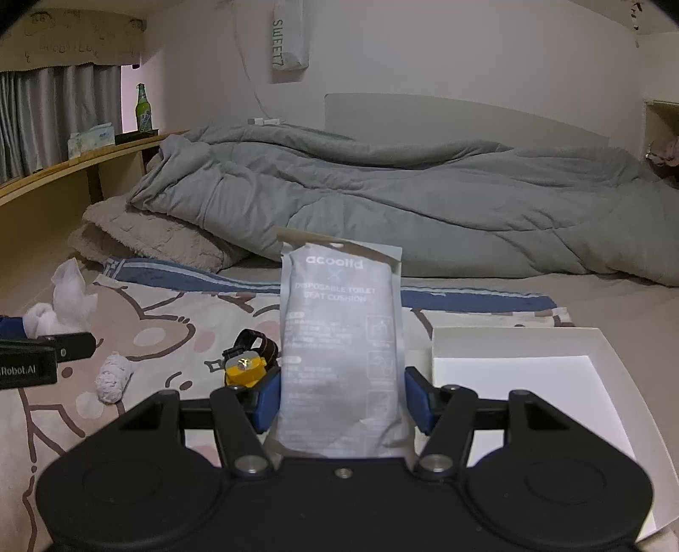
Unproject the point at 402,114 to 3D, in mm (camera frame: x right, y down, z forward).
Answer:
(192, -628, 965)

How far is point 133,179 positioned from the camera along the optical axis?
844 millimetres

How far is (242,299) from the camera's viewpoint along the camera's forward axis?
51.7 cm

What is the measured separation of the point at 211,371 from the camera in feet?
1.324

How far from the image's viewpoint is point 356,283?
149 mm

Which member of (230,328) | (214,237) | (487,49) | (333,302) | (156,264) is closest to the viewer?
(333,302)

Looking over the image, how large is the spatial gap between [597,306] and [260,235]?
0.733 meters

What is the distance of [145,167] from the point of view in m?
0.858

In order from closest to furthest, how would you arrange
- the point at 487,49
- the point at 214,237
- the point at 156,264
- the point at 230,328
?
the point at 230,328 → the point at 156,264 → the point at 214,237 → the point at 487,49

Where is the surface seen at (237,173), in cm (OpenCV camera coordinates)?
(-26.4, -29.4, 69.2)

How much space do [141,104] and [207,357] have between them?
3.809 feet

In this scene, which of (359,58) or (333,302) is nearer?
(333,302)

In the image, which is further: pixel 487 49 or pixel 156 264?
pixel 487 49

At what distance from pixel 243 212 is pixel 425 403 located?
0.618 metres

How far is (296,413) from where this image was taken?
0.384 ft

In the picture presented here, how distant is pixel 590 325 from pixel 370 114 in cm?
93.9

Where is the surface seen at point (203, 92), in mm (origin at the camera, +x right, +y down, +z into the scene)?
(-578, -818, 988)

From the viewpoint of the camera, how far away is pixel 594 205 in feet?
2.017

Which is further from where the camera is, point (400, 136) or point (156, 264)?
point (400, 136)

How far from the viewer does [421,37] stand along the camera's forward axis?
2.660 ft

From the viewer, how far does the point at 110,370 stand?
33.5 centimetres

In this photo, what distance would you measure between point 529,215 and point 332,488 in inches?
28.26

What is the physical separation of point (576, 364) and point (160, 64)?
1672 mm
